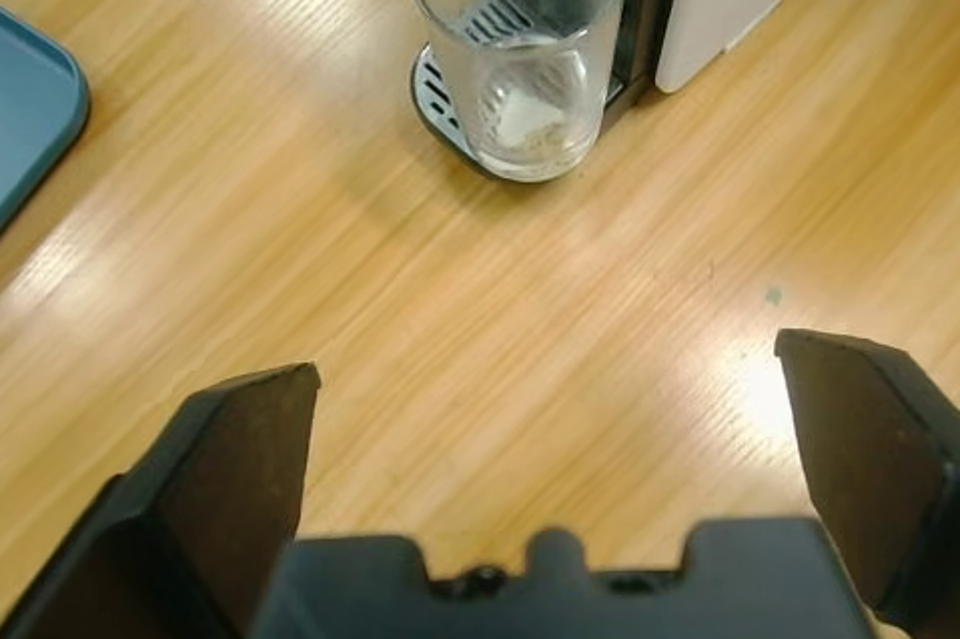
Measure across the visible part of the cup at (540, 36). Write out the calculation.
True span ≈ 6.4 cm
Opposite edges: (429, 36), (616, 36)
Span in the image = 616 - 429 = 187 px
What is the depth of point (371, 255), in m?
0.290
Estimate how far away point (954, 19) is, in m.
0.304
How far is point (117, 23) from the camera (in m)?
0.312
